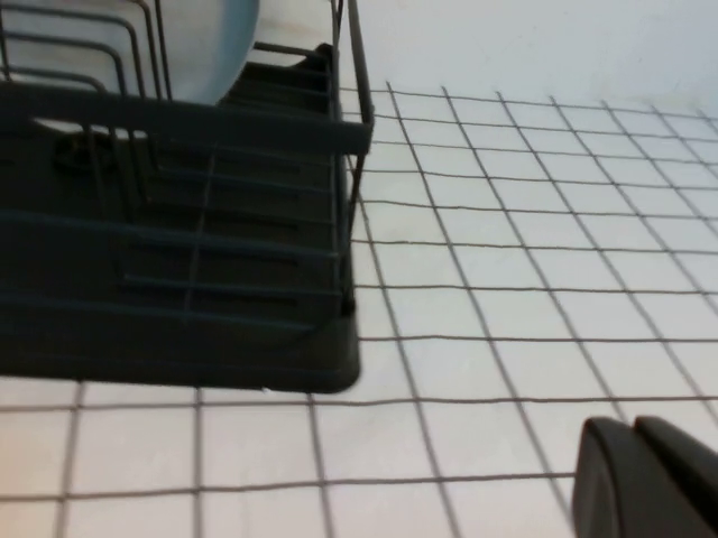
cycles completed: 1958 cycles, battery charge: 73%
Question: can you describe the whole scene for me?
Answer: a black slatted rack stands on the left of a white tiled surface, with something pale and rounded, like a plate, resting in it. the right side of the surface is mostly clear. a dark, blurry shape, probably part of the gripper, pokes in at the bottom right corner.

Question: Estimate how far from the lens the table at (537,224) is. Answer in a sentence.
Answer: I'd say 464 mm.

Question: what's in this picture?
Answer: a black rack holding a pale, rounded dish-like item sits on a white tiled surface with dark grout lines.

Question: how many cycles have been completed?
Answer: 1958 cycles have been completed.

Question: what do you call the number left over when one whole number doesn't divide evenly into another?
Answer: it's called the remainder.

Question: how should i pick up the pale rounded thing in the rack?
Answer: pinch its rim gently and lift straight up

